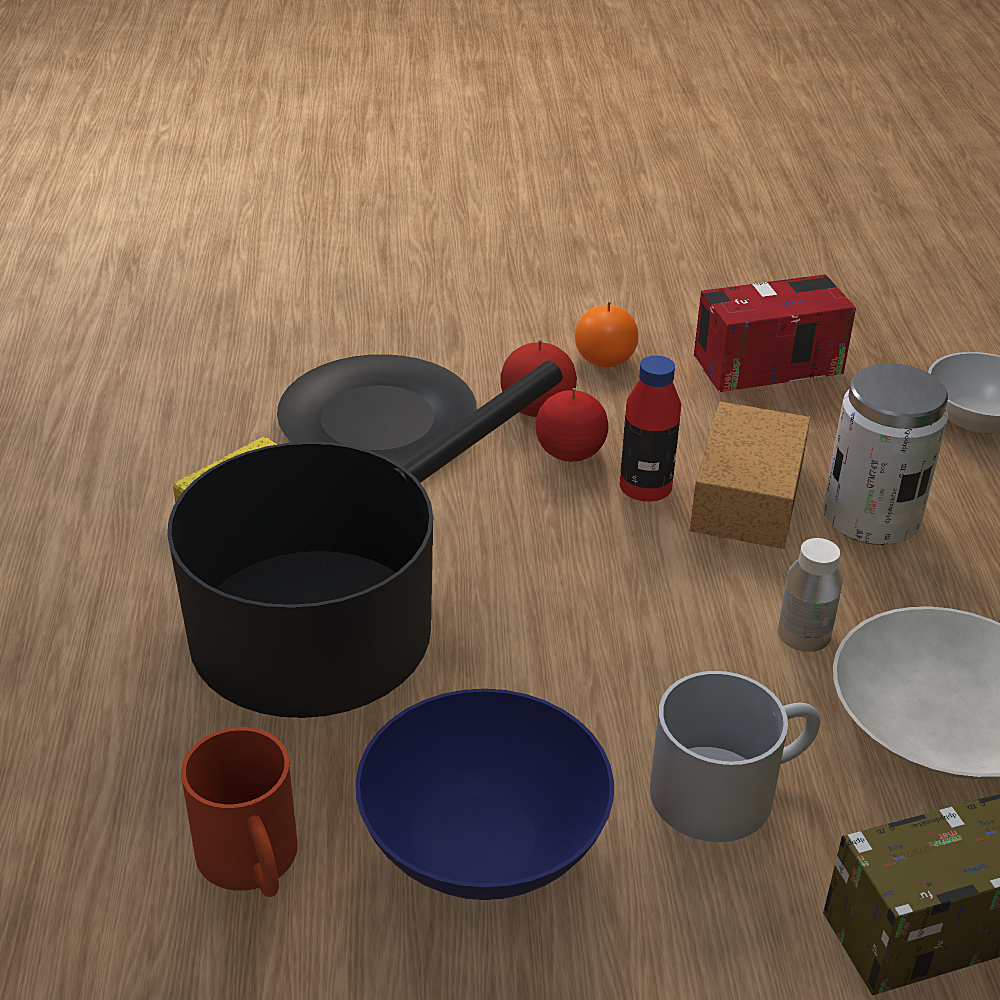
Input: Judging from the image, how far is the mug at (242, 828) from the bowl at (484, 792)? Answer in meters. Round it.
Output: 0.2 m
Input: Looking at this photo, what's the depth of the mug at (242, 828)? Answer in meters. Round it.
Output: 1.0 m
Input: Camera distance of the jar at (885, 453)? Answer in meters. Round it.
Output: 1.2 m
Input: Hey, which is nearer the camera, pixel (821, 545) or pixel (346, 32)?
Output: pixel (821, 545)
